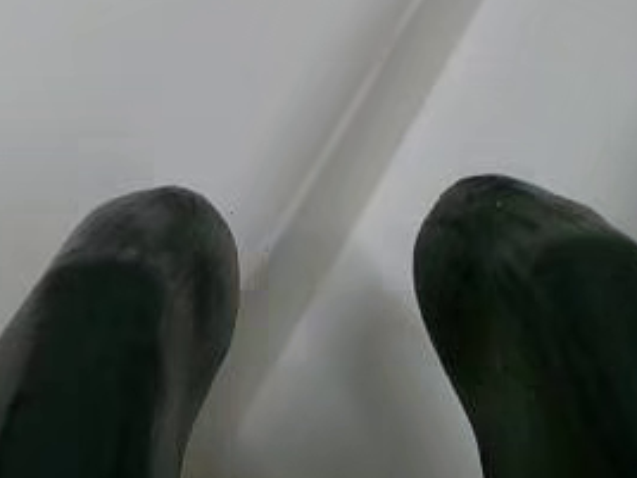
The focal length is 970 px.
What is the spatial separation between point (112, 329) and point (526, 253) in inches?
1.33

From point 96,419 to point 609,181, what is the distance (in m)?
0.10

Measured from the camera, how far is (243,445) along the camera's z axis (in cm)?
12.1

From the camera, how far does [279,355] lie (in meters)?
0.13

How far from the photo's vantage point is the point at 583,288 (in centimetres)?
7.3

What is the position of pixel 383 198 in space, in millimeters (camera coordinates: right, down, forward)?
(9, -6, 141)

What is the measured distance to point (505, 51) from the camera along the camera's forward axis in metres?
0.15

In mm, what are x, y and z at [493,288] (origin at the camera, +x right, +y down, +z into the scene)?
(14, 4, 82)

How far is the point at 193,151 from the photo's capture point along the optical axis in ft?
0.49

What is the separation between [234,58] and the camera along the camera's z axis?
162 mm

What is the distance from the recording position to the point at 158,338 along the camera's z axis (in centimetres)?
7.0

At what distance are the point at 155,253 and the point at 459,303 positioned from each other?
2.9 centimetres

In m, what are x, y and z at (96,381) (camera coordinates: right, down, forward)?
(-0.015, 0.010, 0.065)

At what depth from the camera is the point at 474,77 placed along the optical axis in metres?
0.15

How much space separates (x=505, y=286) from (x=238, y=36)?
9.7 cm

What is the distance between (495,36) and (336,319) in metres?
0.06

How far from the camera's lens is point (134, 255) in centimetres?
7.7
